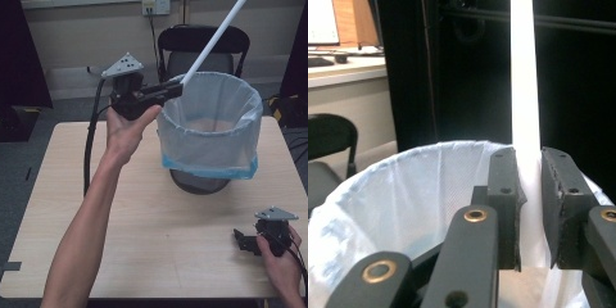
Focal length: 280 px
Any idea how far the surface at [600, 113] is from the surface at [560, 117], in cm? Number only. 17.3
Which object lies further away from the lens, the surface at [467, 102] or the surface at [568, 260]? surface at [467, 102]
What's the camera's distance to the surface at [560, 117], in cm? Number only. 118.1
